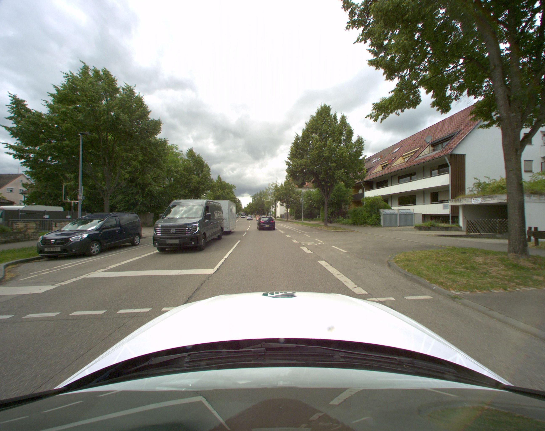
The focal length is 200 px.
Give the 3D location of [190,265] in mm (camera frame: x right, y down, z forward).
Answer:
(-2748, 1611, 6546)

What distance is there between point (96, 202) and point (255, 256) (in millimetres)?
31842

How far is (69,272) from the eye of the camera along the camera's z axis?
5915 millimetres

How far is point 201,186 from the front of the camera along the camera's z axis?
101ft

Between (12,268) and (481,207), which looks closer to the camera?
(12,268)

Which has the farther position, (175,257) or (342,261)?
(175,257)

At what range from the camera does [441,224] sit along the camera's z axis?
2021 centimetres

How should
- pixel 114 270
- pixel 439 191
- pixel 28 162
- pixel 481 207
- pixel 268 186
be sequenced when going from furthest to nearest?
1. pixel 268 186
2. pixel 439 191
3. pixel 481 207
4. pixel 28 162
5. pixel 114 270

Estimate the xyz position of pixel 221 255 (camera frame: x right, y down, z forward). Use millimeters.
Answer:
(-2180, 1598, 8074)

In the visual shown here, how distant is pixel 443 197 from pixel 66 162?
3207cm

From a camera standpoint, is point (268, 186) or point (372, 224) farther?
point (268, 186)

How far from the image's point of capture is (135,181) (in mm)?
27571

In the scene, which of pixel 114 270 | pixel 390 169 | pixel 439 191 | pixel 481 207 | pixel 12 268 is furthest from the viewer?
pixel 390 169

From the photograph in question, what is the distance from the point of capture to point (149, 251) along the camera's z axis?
9.33 metres

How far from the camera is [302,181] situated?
2098cm

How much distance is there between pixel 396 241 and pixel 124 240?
14.0 meters

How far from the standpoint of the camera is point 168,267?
622cm

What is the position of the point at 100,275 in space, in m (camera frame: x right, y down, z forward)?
(-4.85, 1.65, 5.61)

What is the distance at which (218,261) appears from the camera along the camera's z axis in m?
6.99

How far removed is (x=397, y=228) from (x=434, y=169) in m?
10.3

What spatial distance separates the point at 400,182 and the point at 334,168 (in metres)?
15.4

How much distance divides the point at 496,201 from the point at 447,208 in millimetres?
5575

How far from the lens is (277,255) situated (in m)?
7.79
